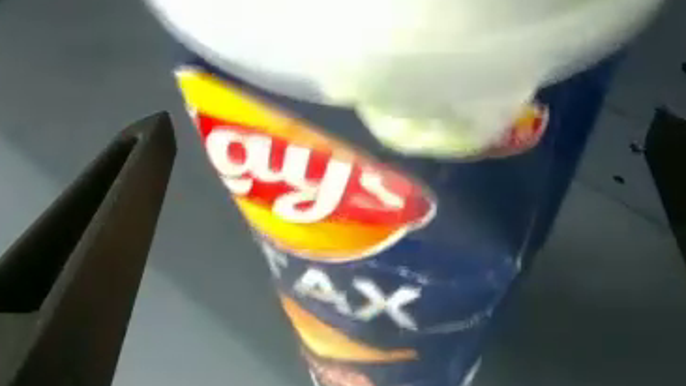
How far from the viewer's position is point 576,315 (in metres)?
0.255

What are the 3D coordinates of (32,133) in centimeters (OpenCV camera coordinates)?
(-15.9, -3.1, 32.2)

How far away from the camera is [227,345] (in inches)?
10.16

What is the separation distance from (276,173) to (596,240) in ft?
0.729

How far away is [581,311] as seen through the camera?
10.09 inches

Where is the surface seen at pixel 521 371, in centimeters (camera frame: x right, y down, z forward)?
(7.1, 7.0, 24.5)

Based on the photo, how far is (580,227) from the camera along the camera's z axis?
0.905 ft

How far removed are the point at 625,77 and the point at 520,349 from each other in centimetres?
11.7

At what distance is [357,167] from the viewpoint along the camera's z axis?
3.16 inches

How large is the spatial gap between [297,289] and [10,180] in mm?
237

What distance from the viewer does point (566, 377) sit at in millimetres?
243

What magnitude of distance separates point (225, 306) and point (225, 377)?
3.0 centimetres

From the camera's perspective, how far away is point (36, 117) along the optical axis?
1.074 ft

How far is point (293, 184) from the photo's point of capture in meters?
0.089

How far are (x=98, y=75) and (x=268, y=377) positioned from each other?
0.196 meters

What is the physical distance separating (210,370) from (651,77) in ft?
0.687

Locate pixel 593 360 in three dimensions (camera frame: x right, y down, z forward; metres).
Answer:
(0.100, 0.066, 0.246)

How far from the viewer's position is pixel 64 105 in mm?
332
